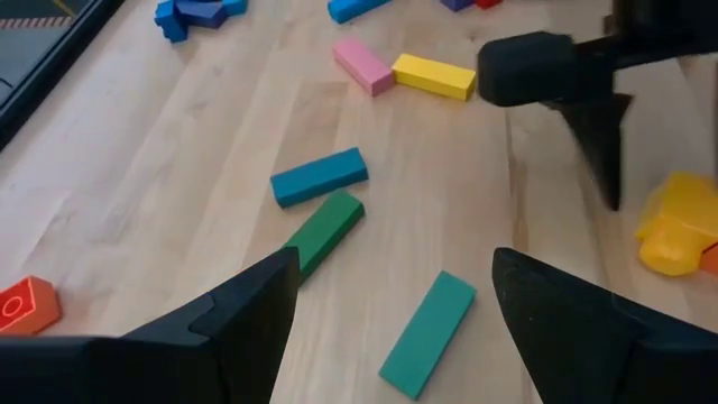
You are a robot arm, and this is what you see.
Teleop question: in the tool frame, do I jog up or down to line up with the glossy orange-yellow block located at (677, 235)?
down
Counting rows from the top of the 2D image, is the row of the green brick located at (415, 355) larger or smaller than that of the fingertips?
larger
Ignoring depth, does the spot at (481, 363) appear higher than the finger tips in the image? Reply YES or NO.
NO
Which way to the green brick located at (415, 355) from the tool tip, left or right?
right
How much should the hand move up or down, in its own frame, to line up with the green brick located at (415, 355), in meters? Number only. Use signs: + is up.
-0.093
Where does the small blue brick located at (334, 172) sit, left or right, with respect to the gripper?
left
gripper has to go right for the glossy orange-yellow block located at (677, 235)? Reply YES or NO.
YES
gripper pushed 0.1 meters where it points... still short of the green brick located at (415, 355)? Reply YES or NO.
NO
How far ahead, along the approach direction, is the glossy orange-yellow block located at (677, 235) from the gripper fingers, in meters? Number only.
0.089
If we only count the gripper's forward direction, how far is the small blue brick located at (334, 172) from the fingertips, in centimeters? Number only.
17.2
